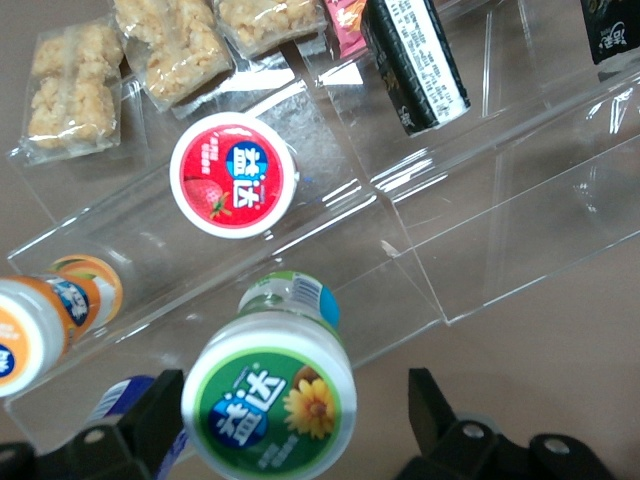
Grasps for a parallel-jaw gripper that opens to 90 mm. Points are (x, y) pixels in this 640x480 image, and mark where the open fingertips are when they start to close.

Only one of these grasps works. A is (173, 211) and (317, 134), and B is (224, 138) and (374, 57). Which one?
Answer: A

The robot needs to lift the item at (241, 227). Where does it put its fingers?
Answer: [[241, 98], [251, 248]]

